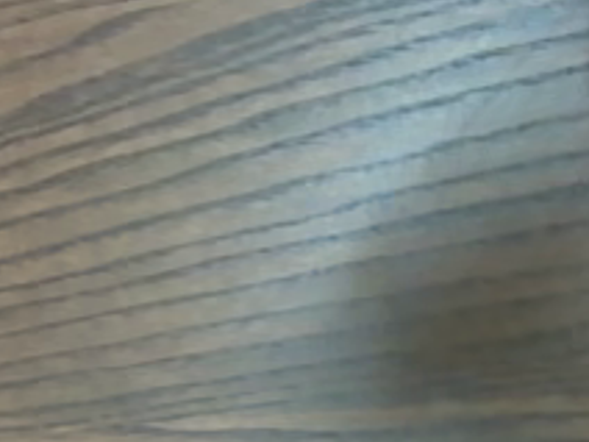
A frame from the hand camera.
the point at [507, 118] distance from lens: 244 millimeters
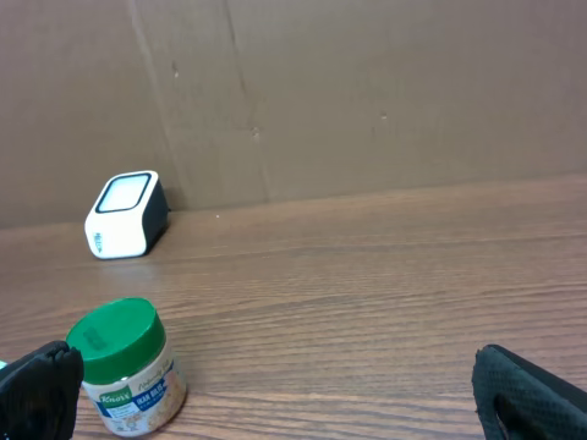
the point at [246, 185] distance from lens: 658 millimeters
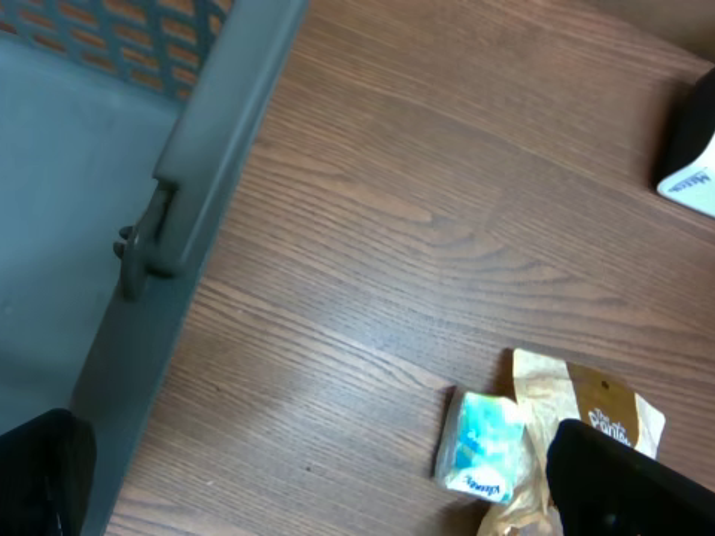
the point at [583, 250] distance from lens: 435 millimeters
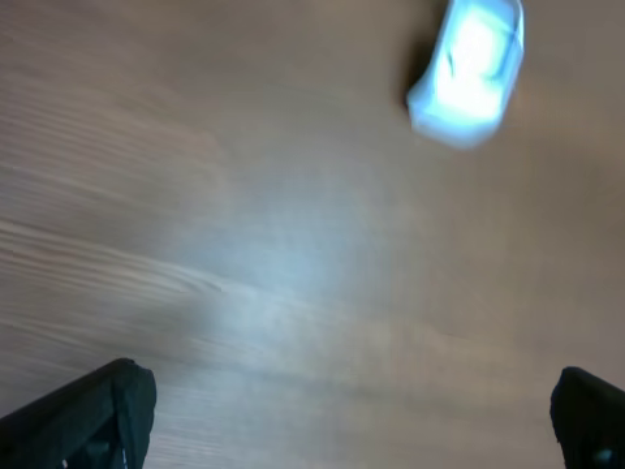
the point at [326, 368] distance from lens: 411 millimeters
